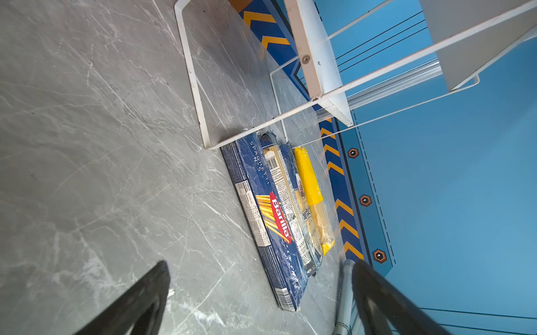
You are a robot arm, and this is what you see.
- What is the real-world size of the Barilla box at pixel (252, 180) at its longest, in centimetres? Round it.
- Roughly 26 centimetres.
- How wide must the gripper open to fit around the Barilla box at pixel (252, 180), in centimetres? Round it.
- 6 centimetres or so.
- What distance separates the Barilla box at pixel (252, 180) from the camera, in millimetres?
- I'd say 275 millimetres.
